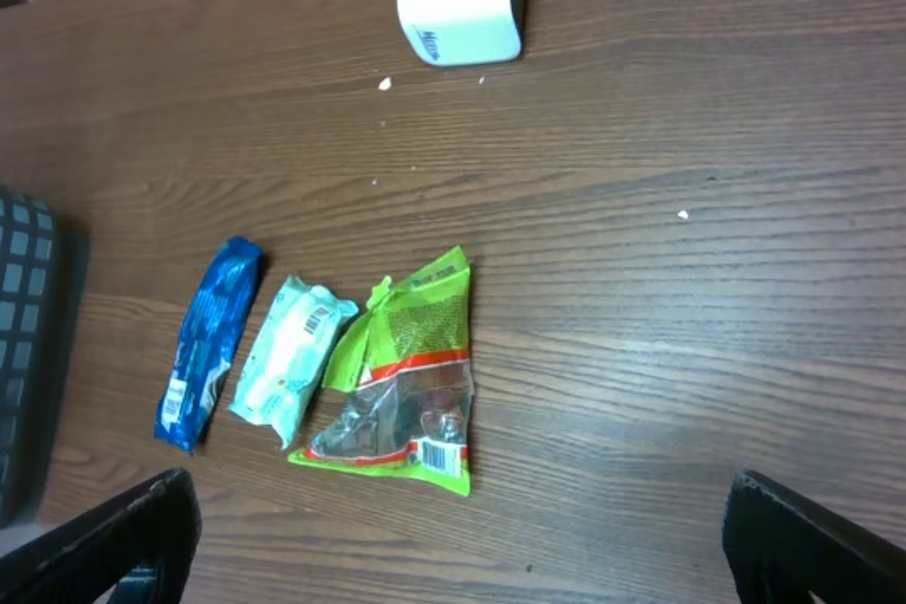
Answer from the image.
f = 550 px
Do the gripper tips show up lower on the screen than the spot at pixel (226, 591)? nope
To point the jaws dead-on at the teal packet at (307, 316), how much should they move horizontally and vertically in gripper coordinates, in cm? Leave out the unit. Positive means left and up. 12.2, -12.2
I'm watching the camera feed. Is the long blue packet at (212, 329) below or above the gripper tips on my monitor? above
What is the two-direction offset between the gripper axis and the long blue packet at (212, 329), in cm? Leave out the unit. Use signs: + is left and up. 22.0, -15.2
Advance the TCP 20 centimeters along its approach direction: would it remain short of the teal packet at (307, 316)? yep
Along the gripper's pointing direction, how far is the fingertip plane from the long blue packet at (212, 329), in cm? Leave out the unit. 35.2
